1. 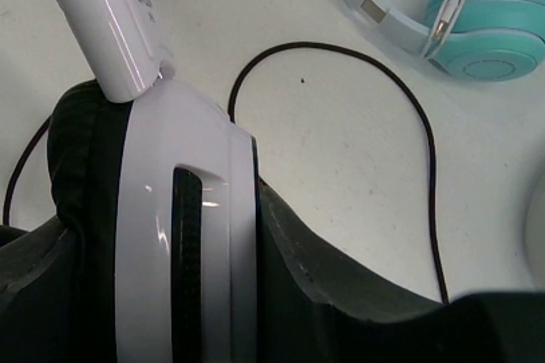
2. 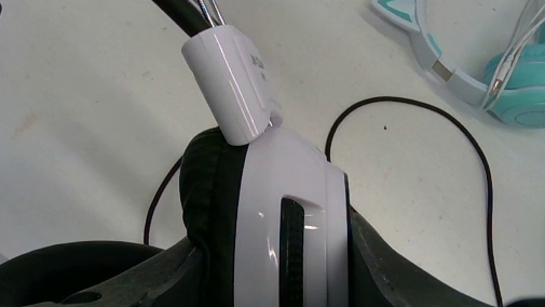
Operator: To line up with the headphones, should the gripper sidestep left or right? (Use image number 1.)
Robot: right
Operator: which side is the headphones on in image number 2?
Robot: right
